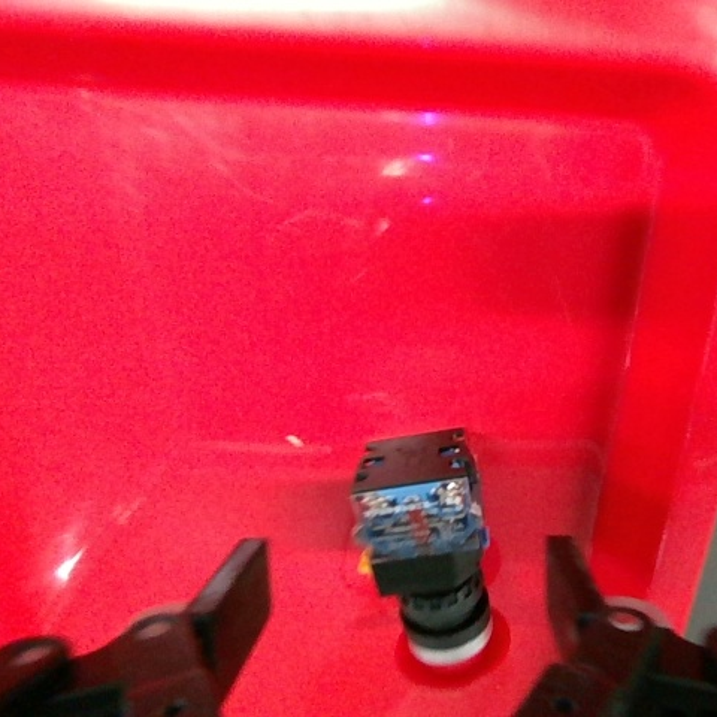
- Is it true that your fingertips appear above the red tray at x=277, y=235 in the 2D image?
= no
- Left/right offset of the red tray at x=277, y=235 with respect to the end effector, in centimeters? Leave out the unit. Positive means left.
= 3.6
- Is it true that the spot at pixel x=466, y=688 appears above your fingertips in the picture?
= no
